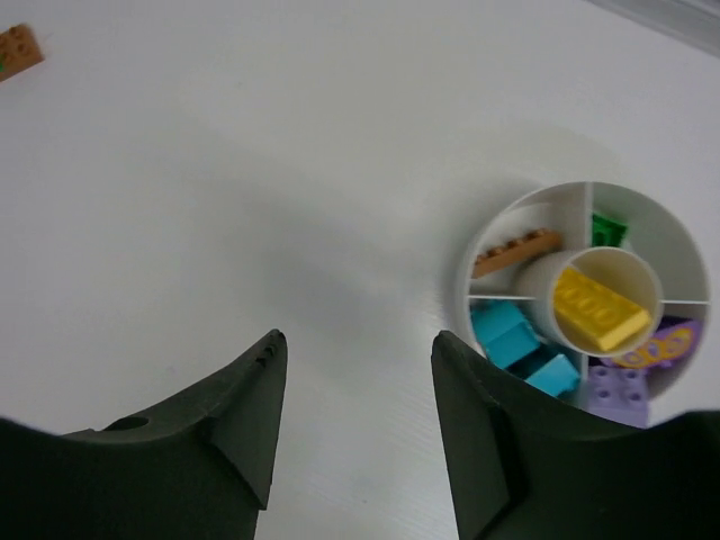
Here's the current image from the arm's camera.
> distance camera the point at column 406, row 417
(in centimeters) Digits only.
36.6
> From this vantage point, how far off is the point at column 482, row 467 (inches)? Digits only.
3.5
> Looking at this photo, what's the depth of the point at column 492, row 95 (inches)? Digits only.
14.3
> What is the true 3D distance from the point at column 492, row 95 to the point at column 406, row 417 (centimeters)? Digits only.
27.6
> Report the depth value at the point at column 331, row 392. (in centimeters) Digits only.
37.1
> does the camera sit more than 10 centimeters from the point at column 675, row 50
Yes.
